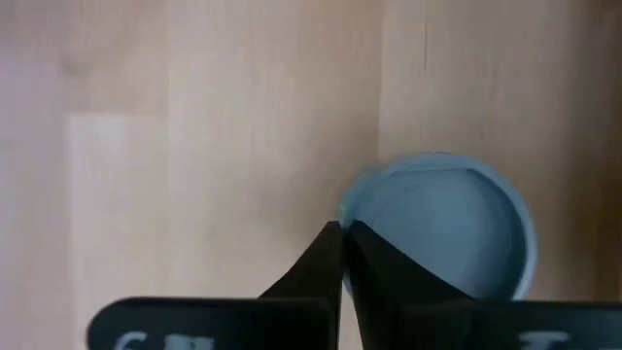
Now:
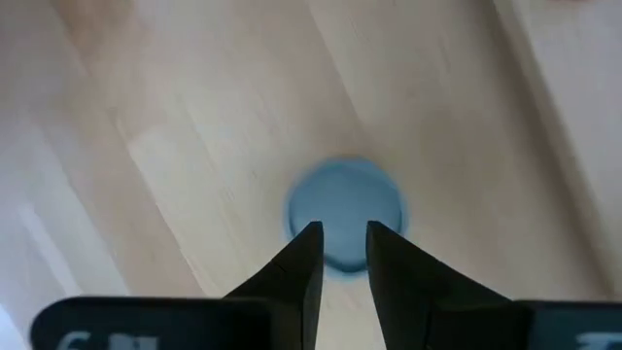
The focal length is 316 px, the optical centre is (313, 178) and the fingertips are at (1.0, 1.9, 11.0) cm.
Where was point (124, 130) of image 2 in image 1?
[75, 100]
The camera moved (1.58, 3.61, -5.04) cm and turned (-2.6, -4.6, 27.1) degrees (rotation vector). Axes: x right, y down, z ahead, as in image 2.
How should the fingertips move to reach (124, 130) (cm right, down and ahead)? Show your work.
In image 1: (75, 100)
Lens distortion: small
Corrected for the turn = (75, 100) rotated by (2.6, 4.6, -27.1) degrees = (99, 196)
Shift in y = 196 − 130 = 66 px
Pixels from centre = 196 − 178 = 18 px
Depth = (focal length × move down − pixels from centre × move ahead) / shift = (316 × 3.61 − 18 × (-5.04)) / 66 = (1140.76 − (-90.72)) / 66 = 1231.48 / 66 = 18.7 cm
Right of the camera = (x − centre x) × depth / focal length = (124 − 313) × 18.7 / 316 = -11.2 cm
Down from the camera = (y − centre y) × depth / focal length = (130 − 178) × 18.7 / 316 = -2.8 cm
Offset = (right, down, depth) − fingertips = (-11.2, -2.8, 18.7) − (1.0, 1.9, 11.0) = (-12.2, -4.7, 7.7) cm
Is that point where the fingertips would close? no
